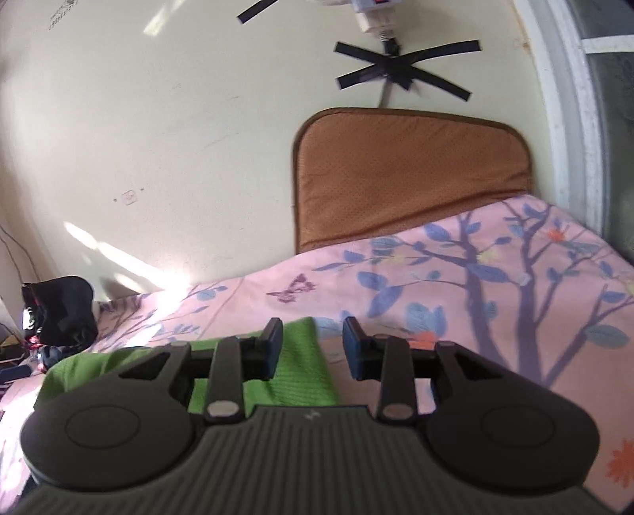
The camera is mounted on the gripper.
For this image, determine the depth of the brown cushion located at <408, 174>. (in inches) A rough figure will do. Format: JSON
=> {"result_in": 15}
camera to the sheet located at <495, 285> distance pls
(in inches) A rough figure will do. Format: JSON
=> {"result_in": 9}
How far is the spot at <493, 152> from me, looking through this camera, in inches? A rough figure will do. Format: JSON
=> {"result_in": 14}
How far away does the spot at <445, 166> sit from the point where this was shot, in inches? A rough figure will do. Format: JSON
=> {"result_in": 15}
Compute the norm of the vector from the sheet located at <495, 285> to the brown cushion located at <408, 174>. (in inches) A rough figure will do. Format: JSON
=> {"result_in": 8}
